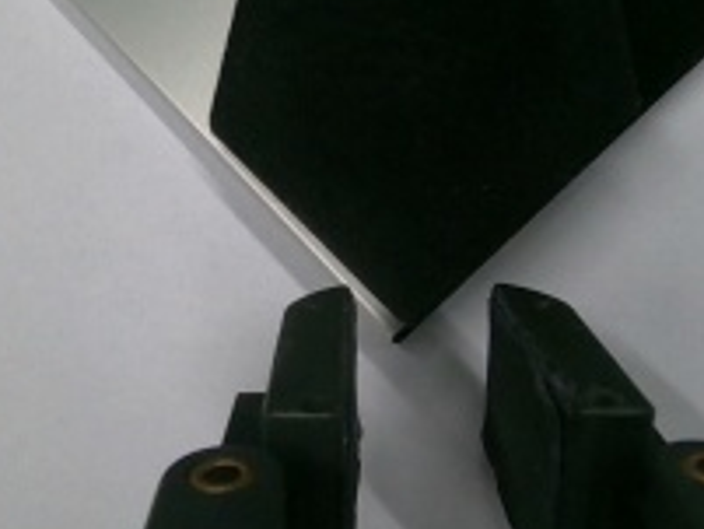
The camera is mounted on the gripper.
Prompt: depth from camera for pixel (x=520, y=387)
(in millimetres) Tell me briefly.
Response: About 82 millimetres.

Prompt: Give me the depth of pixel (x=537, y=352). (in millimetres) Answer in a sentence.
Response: Its depth is about 80 millimetres.

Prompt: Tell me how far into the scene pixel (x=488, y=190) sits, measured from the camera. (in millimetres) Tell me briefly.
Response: 120 millimetres.

